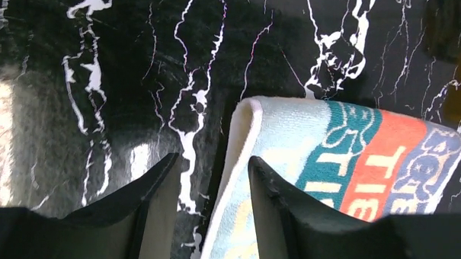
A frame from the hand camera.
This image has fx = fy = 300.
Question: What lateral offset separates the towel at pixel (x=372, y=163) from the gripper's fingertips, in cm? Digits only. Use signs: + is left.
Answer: -13.8

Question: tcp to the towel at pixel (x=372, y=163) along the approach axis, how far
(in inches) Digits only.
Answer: 2.4

